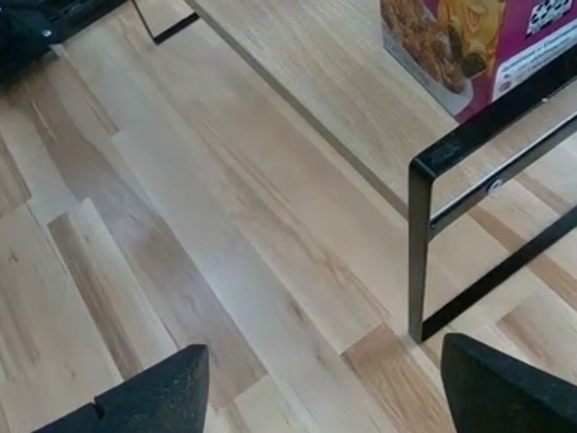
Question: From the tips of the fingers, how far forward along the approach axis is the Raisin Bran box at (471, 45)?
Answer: approx. 8.4 cm

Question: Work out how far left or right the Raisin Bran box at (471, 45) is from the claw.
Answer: right: 5.4 cm

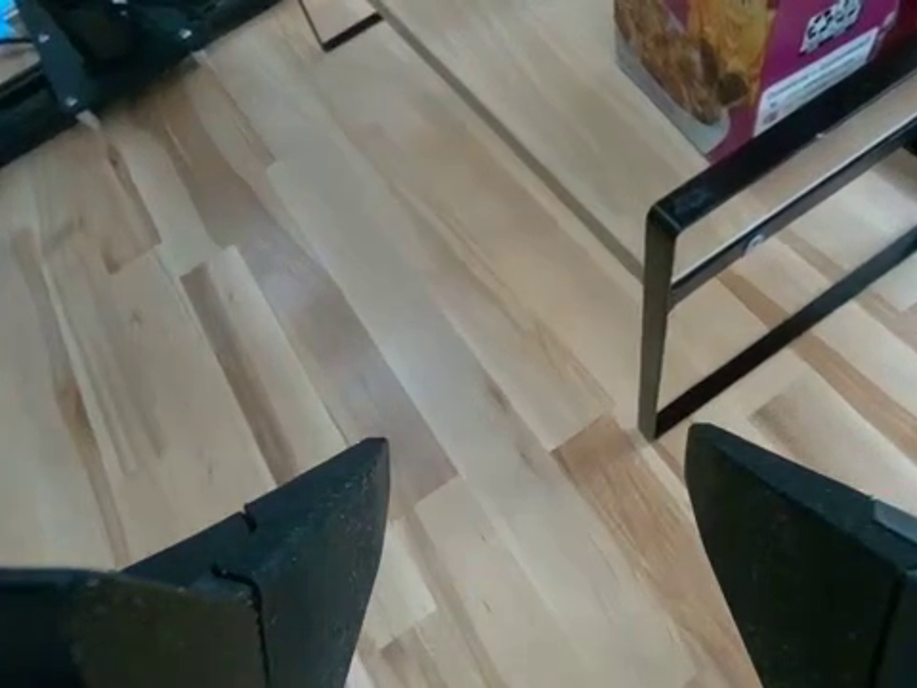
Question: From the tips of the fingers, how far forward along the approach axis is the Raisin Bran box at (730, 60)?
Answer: approx. 8.2 cm

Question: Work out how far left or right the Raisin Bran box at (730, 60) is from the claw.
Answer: right: 5.5 cm

